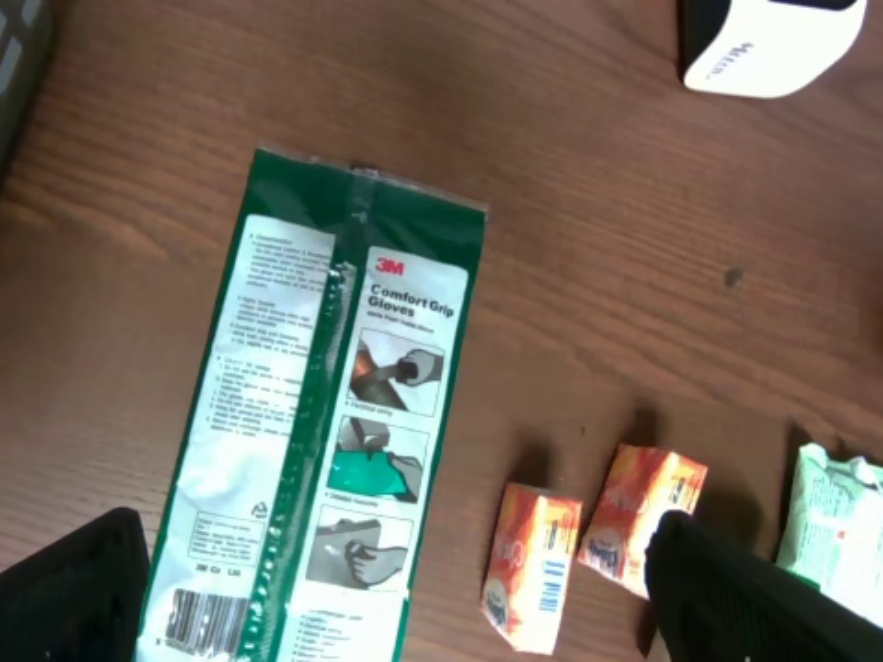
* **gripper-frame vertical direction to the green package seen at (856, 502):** down
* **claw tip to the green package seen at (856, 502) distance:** 0.387 m
